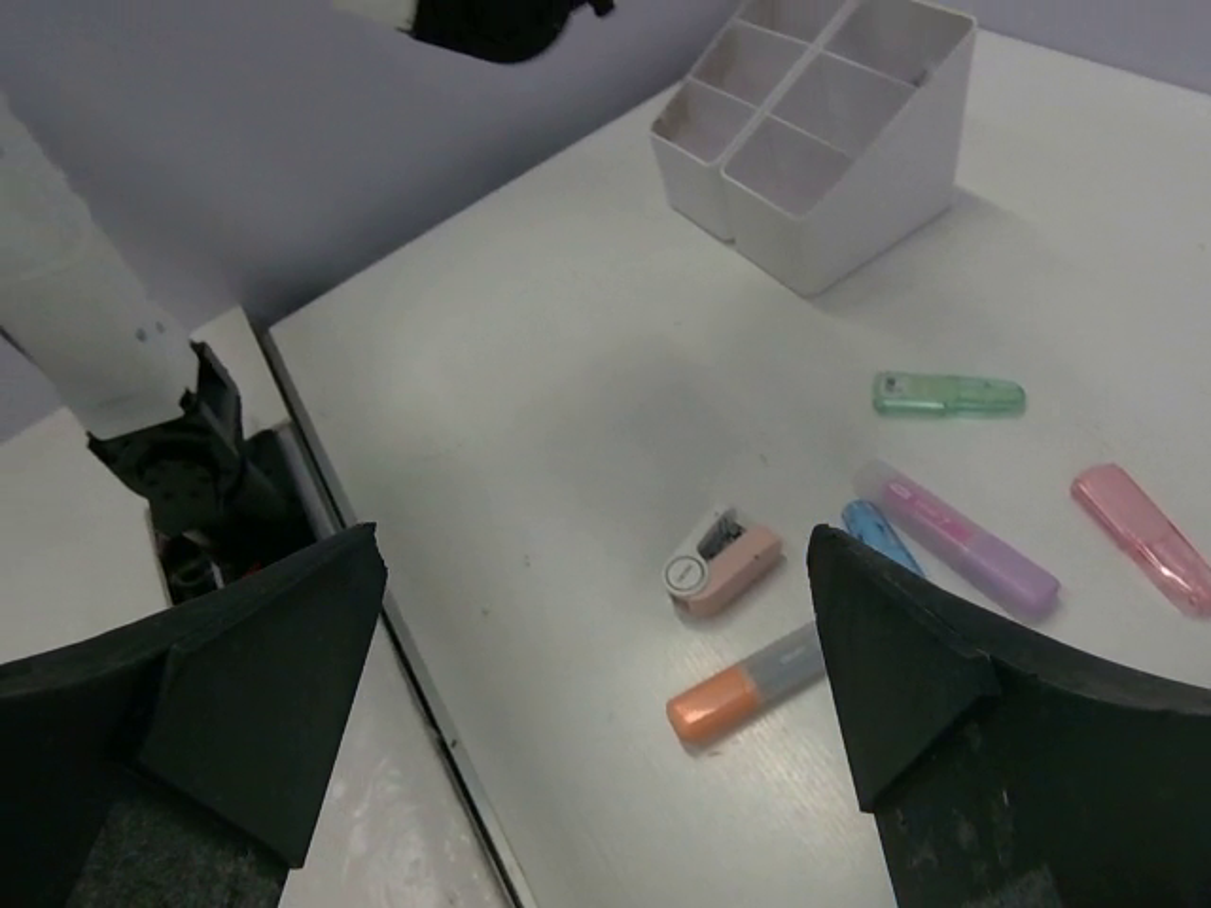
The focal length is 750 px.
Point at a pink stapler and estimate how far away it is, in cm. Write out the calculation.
Position in the image: (729, 553)
Opposite edges: (677, 603), (756, 524)
Apparent size = √((756 - 677)² + (603 - 524)²) = 112 px
Actual size ≈ 6.2 cm
Depth = focal length · actual size / apparent size = 750 · 6.2 / 112 = 41.5 cm
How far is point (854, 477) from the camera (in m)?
0.431
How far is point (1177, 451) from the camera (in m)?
0.396
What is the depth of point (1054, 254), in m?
0.501
